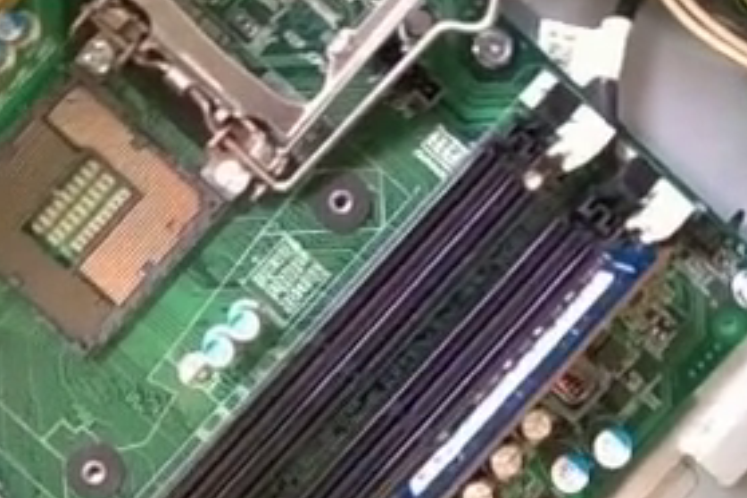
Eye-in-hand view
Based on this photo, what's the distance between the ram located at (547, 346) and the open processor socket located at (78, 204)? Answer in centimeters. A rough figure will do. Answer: 10cm
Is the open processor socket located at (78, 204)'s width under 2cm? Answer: No
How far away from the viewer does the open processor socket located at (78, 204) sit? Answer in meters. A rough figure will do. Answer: 0.21m
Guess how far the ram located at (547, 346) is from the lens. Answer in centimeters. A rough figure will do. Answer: 19cm
